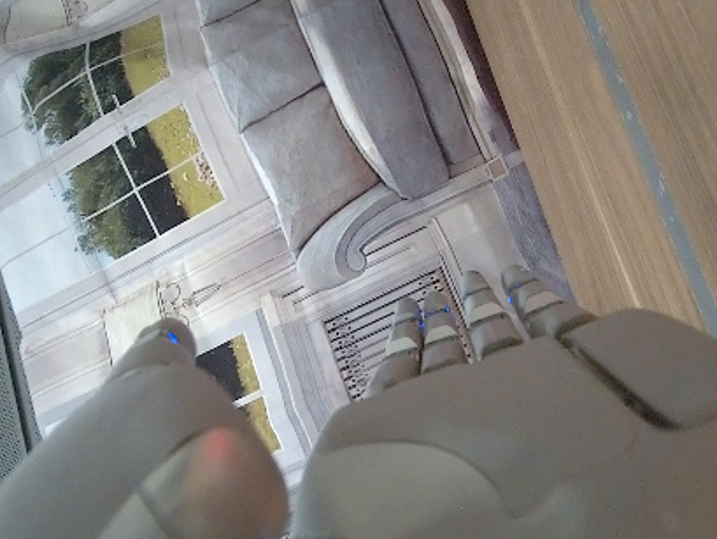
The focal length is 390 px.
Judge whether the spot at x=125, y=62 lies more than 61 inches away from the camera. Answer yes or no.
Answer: no
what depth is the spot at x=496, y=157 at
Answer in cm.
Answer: approximately 56.9 centimeters
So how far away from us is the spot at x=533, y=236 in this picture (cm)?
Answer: approximately 55.0 centimeters
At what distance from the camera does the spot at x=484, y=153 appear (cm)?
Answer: approximately 57.4 centimeters
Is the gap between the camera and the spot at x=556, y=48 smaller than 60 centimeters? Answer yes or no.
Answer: yes
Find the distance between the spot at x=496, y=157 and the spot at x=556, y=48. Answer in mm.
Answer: approximately 231 millimeters
